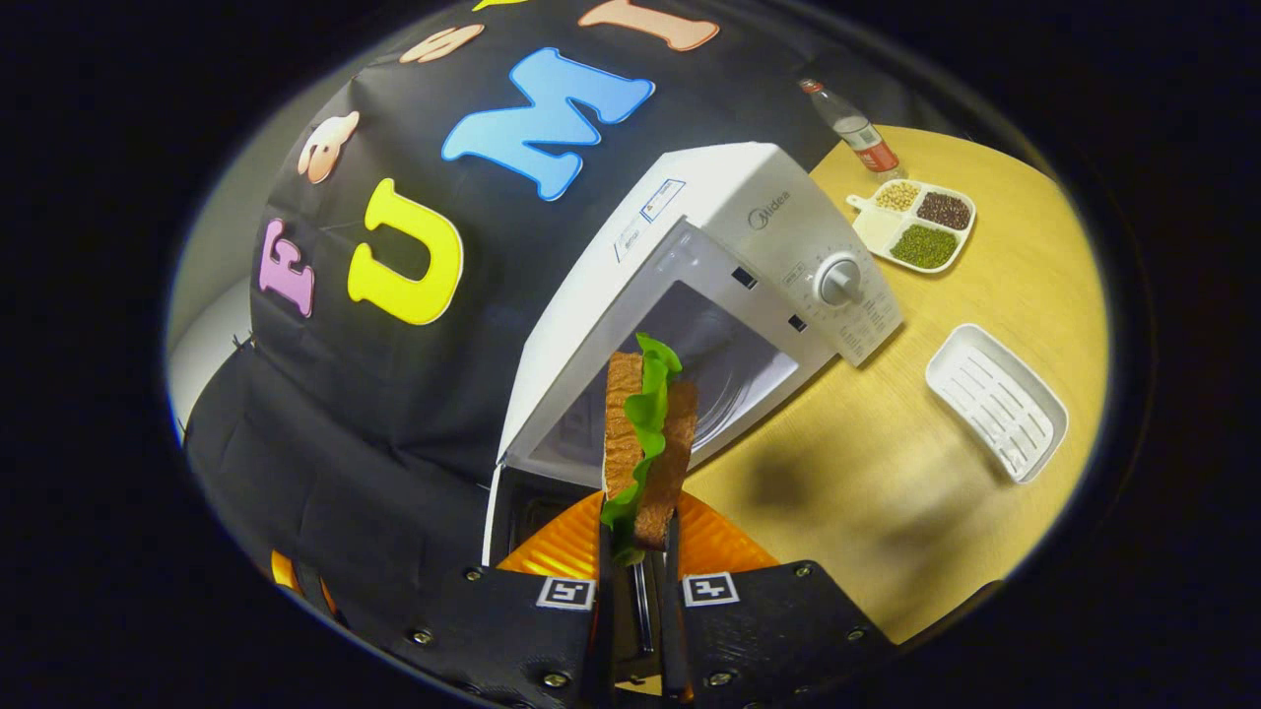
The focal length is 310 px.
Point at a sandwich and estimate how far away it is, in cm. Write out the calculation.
Pixel: (632, 459)
Endpoints: (605, 448), (690, 452)
Size in the image = sqrt((690 - 605)**2 + (452 - 448)**2) = 85 px
Actual size ~ 3.5 cm
Depth = focal length * actual size / size in the image = 310 * 3.5 / 85 = 12.8 cm
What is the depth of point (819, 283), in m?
0.190
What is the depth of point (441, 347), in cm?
61.6
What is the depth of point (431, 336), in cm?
59.6
